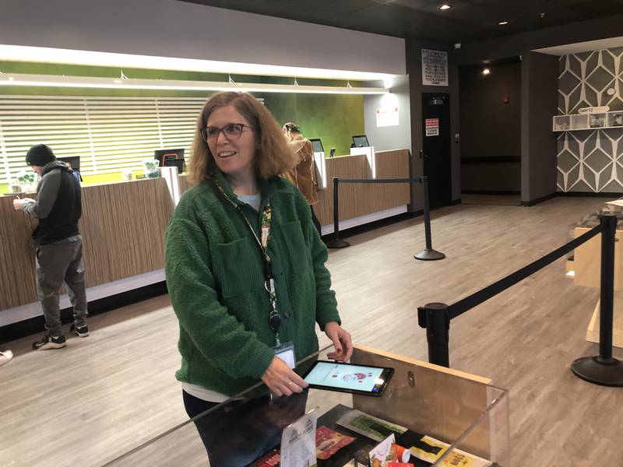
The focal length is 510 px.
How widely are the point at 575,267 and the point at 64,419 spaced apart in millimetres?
3100

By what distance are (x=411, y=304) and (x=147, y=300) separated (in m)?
2.48

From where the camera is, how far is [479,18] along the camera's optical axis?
702 cm

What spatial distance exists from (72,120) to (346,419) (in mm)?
6358

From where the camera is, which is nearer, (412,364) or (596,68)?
(412,364)

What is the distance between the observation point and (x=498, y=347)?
3328 millimetres

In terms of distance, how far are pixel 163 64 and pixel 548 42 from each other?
622cm

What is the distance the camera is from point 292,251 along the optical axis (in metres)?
1.40

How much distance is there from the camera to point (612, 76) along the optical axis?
8703 millimetres

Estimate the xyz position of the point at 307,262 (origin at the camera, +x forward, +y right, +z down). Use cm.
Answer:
(145, -1, 8)

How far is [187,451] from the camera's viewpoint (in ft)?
3.80

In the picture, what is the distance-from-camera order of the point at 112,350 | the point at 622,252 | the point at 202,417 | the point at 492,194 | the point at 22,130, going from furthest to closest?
1. the point at 492,194
2. the point at 22,130
3. the point at 112,350
4. the point at 622,252
5. the point at 202,417

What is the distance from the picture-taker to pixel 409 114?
323 inches

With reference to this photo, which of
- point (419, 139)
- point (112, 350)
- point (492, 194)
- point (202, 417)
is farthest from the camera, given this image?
point (492, 194)

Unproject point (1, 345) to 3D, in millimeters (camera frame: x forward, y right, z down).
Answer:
(3893, -2361, 858)

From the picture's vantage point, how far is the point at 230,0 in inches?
202

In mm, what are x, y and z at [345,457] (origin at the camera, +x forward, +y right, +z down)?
(1161, 77, 509)

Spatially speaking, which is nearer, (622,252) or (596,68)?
(622,252)

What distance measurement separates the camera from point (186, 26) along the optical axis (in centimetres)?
502

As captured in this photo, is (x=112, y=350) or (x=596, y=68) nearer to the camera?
(x=112, y=350)

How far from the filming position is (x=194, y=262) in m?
1.23

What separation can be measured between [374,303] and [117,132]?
180 inches

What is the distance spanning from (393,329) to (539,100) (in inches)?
266
